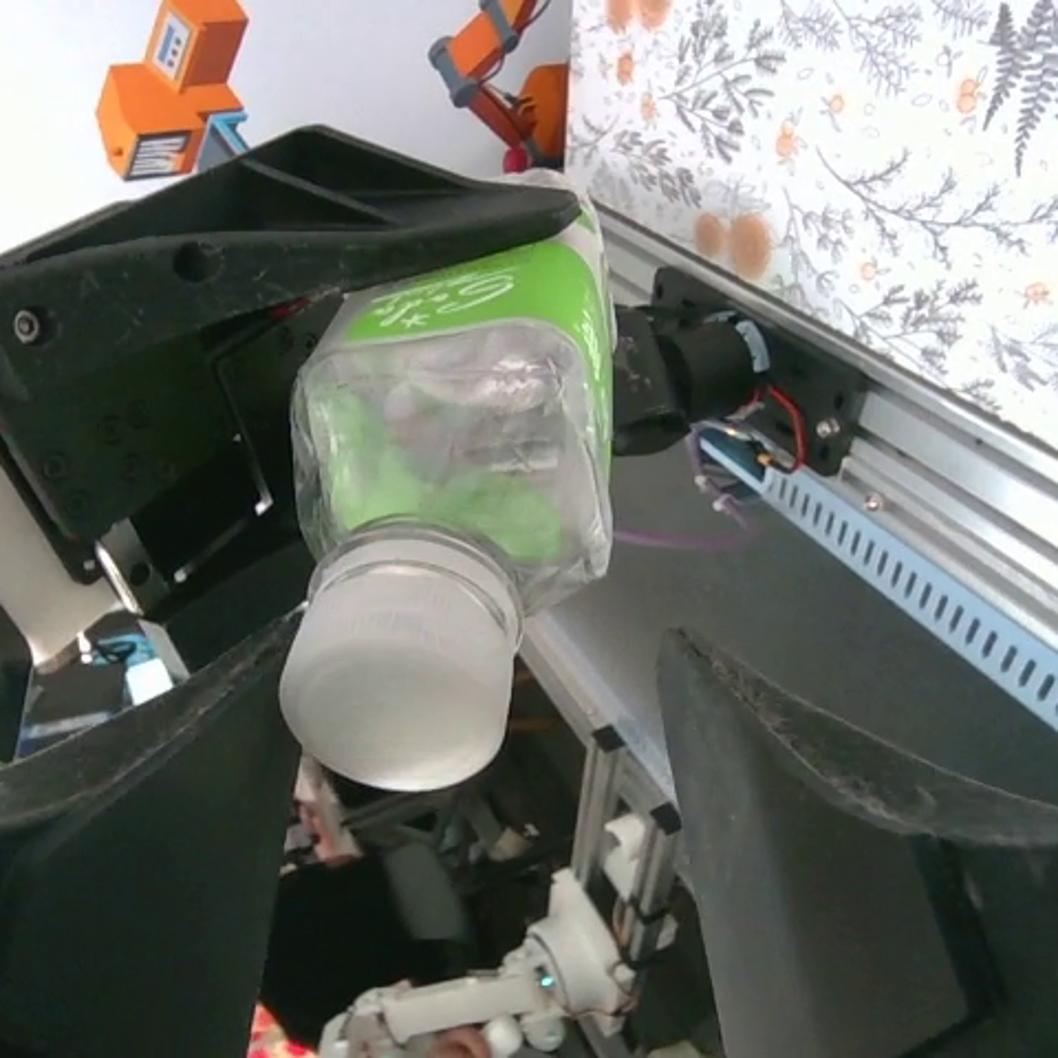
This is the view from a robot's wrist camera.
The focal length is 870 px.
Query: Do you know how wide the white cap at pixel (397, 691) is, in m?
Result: 0.030 metres
